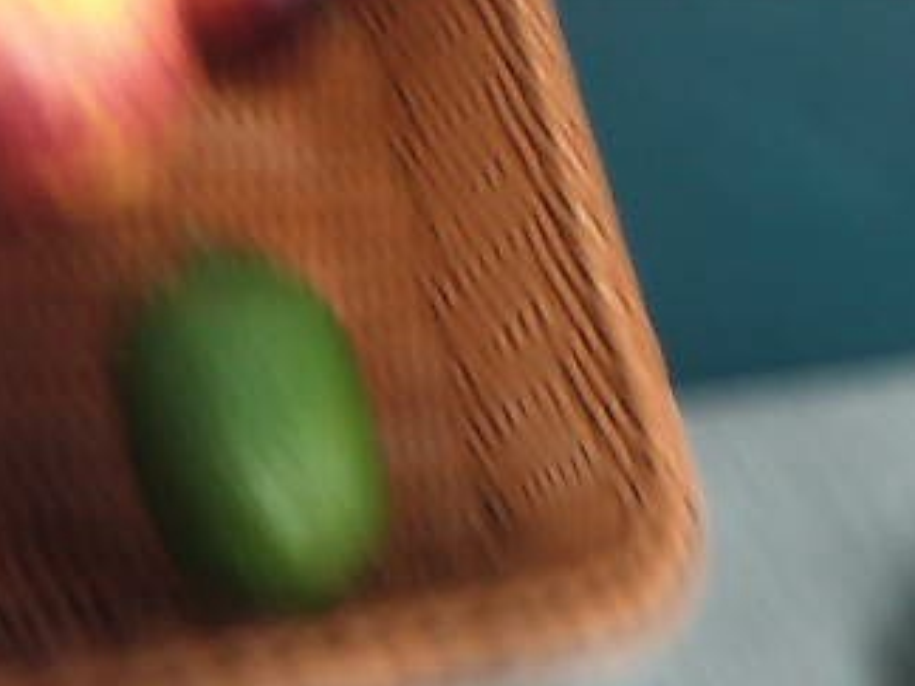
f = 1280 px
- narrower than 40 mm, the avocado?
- no
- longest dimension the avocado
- approximately 82 mm
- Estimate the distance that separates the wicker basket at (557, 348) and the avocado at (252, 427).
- approximately 82 mm
